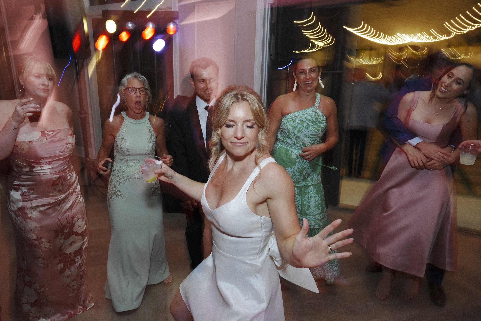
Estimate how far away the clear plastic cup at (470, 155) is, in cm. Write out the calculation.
Edge pixels: (469, 144), (469, 165)
True size ≈ 9.9 cm
Size in pixels = 165 - 144 = 21 px
Focal length ≈ 290 px
Depth = focal length * true size / size in pixels = 290 * 9.9 / 21 = 136.7 cm
